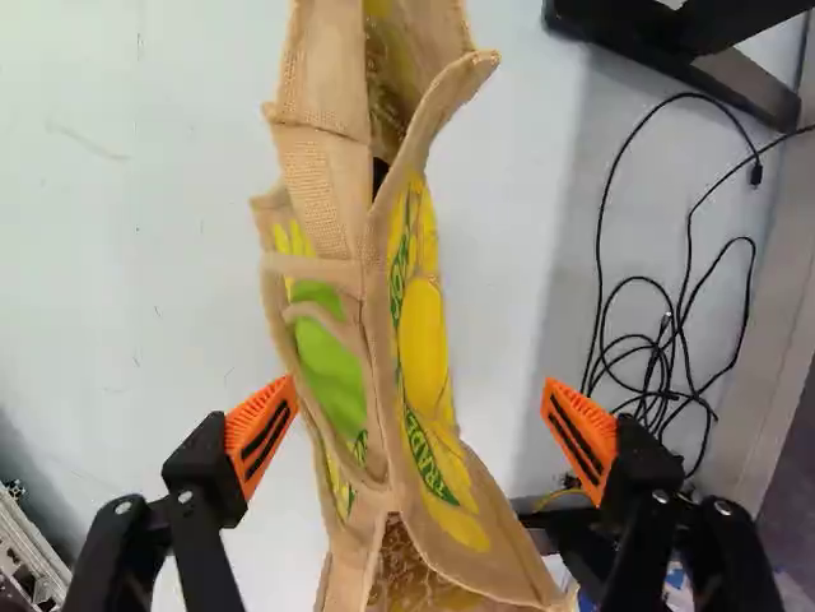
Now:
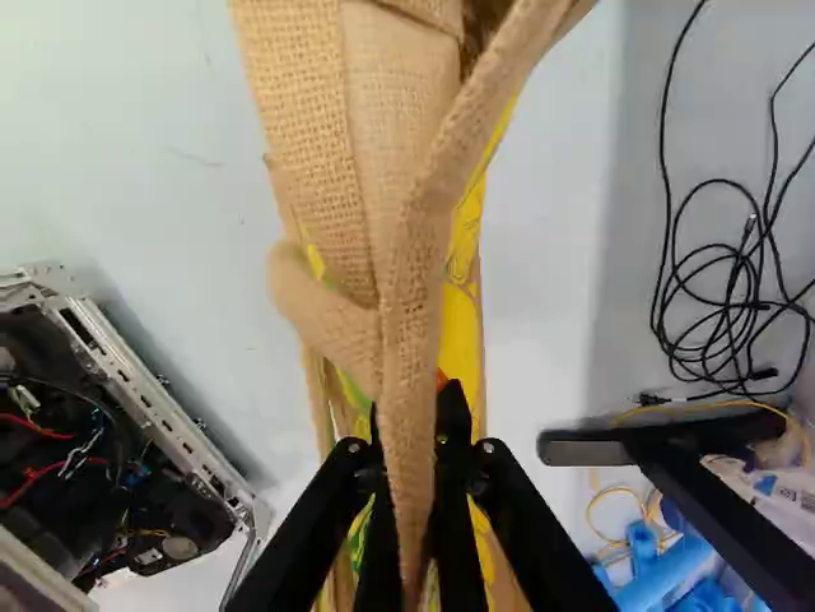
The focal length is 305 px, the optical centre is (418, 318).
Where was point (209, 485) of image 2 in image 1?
[12, 579]
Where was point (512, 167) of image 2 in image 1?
[465, 232]
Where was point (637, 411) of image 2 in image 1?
[562, 493]
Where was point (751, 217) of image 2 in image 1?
[667, 314]
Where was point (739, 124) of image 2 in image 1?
[661, 232]
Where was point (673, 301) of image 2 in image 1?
[599, 383]
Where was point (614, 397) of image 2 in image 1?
[541, 477]
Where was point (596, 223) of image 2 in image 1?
[538, 300]
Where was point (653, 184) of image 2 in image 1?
[589, 272]
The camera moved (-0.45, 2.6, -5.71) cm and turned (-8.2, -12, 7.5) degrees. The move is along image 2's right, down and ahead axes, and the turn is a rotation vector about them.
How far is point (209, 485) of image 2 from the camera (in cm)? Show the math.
Match in image 1: (12, 579)
Lens distortion: too large to triangulate
Estimated depth ≈ 51.3 cm
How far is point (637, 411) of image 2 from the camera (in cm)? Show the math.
Match in image 1: (562, 493)
Lens distortion: small
Without the rotation = (562, 493) rotated by (8.2, 12, -7.5) degrees = (658, 433)
Parallax in y = 433 − 411 = 22 px
Pixels from centre = 433 − 318 = 115 px
Depth = (focal length × move down − pixels from centre × move ahead) / parallax = (305 × 2.6 − 115 × (-5.71)) / 22 = (793 − (-656.65)) / 22 = 1449.65 / 22 = 65.9 cm
